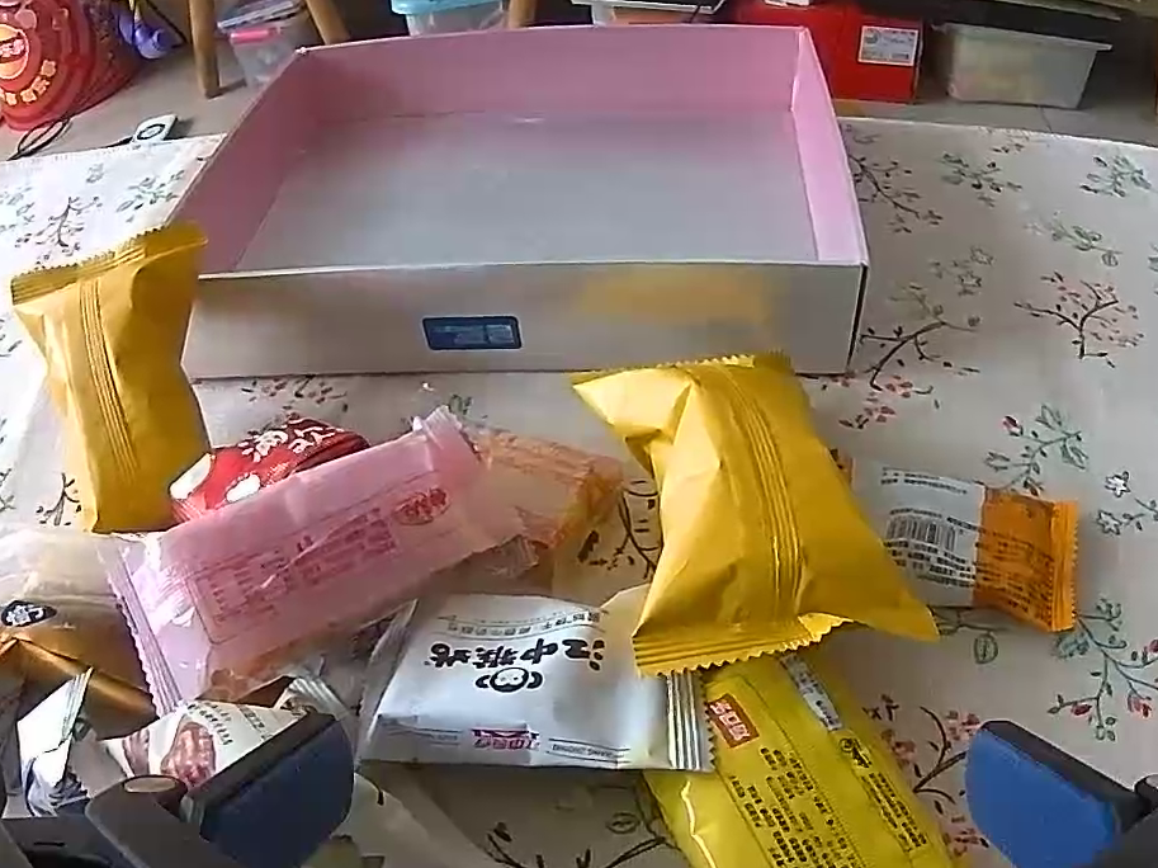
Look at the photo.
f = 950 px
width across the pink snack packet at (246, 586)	39 mm.
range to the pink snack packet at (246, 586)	200 mm.
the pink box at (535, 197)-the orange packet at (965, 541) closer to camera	The orange packet.
